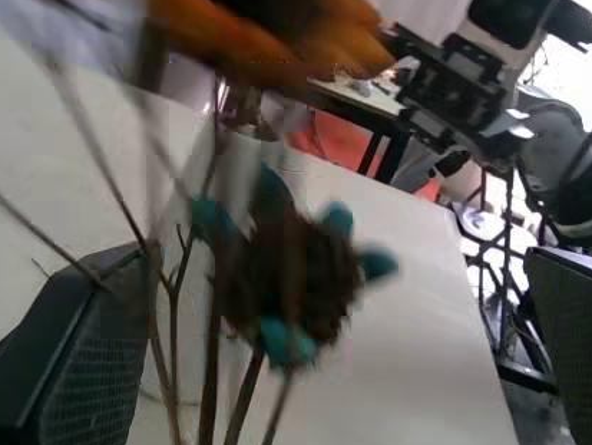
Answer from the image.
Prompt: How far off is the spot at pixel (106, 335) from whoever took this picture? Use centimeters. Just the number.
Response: 7.7

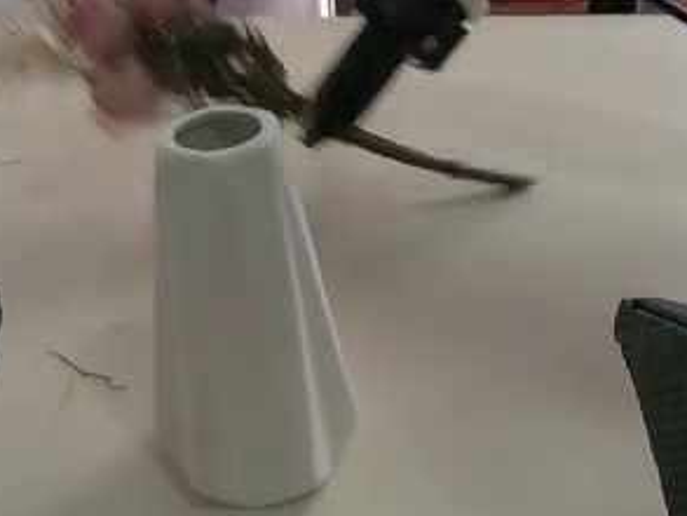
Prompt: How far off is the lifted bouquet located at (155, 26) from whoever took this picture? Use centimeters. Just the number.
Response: 39.9

